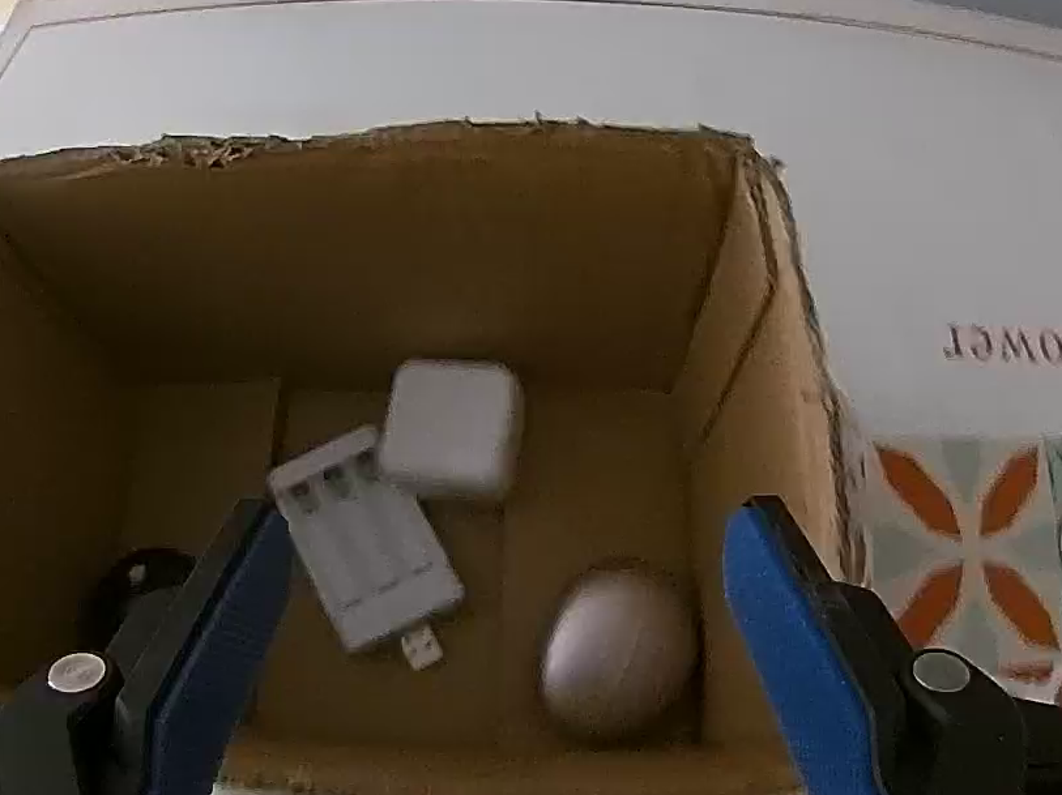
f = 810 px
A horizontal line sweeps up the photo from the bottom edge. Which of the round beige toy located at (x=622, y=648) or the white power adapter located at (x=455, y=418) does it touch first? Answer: the round beige toy
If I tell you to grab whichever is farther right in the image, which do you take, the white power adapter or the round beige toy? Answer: the round beige toy
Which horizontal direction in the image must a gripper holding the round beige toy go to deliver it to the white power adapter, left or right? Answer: left
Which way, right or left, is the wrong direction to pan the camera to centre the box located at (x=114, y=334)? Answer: right
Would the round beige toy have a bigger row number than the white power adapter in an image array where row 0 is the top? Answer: yes
